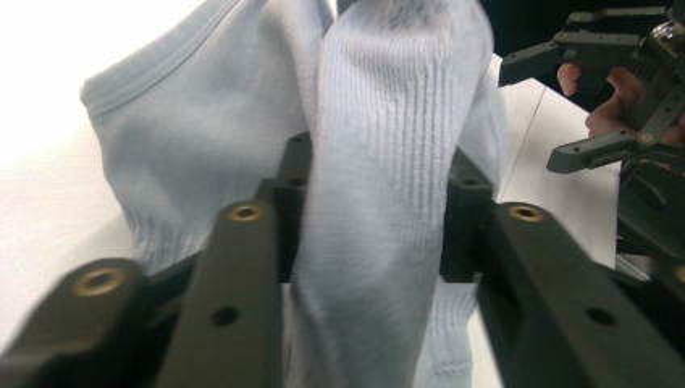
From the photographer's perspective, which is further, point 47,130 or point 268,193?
point 47,130

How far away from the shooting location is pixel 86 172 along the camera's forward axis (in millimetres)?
191

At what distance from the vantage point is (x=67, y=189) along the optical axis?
18.2 centimetres

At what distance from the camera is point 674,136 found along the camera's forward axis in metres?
0.21

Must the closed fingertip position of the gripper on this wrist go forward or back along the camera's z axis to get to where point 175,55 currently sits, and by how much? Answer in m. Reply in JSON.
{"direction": "forward", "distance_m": 0.029}

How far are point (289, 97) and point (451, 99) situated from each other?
6.7 centimetres

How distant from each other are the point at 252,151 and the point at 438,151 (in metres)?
0.08

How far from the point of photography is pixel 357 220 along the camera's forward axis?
3.52 inches

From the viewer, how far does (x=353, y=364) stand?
0.306ft

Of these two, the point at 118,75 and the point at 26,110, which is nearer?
the point at 118,75

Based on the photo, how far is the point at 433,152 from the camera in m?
0.09

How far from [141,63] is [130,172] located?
4.8 cm

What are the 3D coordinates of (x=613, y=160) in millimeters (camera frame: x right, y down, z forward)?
(166, -20, 213)

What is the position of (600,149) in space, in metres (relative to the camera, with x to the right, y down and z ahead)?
(0.153, -0.027, 0.207)

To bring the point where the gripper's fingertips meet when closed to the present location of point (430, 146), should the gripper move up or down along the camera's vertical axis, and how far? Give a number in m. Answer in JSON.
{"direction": "up", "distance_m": 0.020}

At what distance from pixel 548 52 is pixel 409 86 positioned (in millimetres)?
211

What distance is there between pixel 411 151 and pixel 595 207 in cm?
32.1

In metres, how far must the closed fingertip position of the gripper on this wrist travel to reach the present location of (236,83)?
0.08

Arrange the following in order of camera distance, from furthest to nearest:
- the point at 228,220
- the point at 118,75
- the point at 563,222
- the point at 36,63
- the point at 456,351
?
the point at 563,222 → the point at 36,63 → the point at 456,351 → the point at 118,75 → the point at 228,220

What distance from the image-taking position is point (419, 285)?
0.10m

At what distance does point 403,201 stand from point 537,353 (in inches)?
1.77

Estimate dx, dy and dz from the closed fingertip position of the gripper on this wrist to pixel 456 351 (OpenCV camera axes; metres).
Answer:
(0.050, 0.075, 0.069)

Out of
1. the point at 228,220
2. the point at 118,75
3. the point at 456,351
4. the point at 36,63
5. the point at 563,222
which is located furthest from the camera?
the point at 563,222

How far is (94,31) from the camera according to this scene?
9.67 inches

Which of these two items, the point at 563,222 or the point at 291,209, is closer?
the point at 291,209

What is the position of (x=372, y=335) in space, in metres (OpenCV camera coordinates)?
(0.008, 0.038, 0.093)

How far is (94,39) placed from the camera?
0.24 meters
